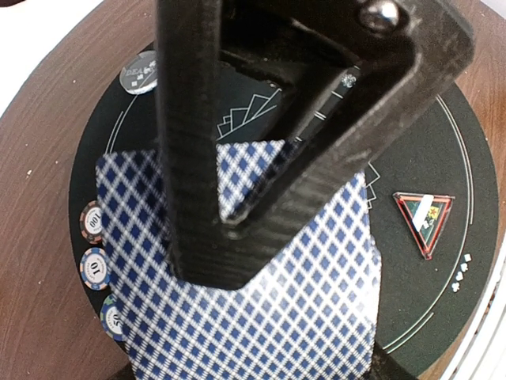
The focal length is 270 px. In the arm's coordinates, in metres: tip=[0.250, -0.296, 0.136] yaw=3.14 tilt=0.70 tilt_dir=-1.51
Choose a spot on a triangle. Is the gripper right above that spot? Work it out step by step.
Triangle: at (425, 211)
Going straight down, the gripper lands at: (262, 335)
Offset right in the image ≈ 0.149 m
Offset up in the image ≈ 0.073 m
Image right, in the arm's axes = (cos(yaw), sin(yaw)) = (cos(3.14), sin(3.14)) = (-1.000, 0.002)
Image up, in the arm's axes = (-sin(yaw), cos(yaw)) = (-0.002, -1.000)
Move = offset right * image right + offset up * image up = 0.149 * (-1.000, 0.002) + 0.073 * (-0.002, -1.000) = (-0.149, -0.073) m
Target = tip + move = (0.250, -0.296) + (-0.149, -0.073) = (0.101, -0.369) m
Length of the move = sqrt((-0.149)^2 + (-0.073)^2) = 0.166 m
Lined up (within 0.02 m)? 0.166 >= 0.02, so no
